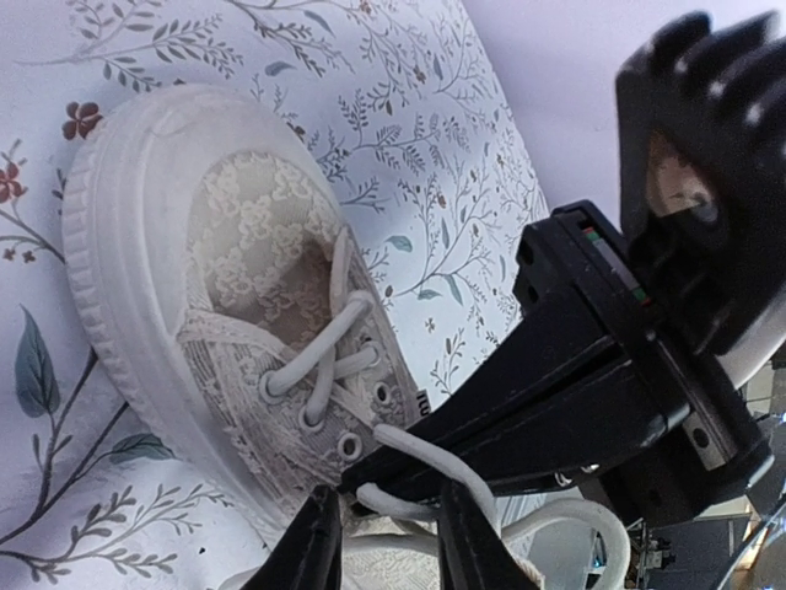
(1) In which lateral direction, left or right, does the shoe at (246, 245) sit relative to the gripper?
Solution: left
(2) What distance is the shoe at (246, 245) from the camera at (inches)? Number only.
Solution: 4.8
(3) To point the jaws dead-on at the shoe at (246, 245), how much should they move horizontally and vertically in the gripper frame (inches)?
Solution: left by 1.7 / up by 1.9
